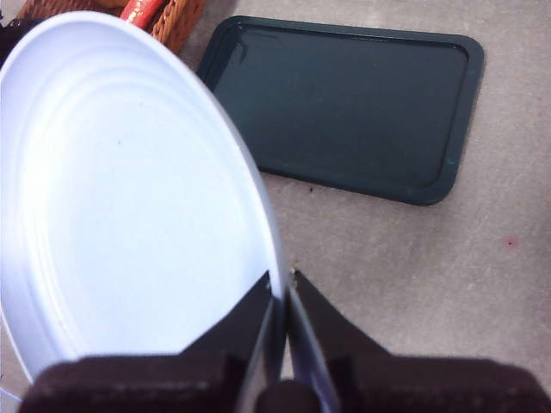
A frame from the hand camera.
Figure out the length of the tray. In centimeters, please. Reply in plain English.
Probably 27.7 cm.
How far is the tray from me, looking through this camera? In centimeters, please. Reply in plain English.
35.9 cm or so.
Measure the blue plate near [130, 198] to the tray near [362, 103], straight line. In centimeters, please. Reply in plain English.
It's about 25.0 cm.
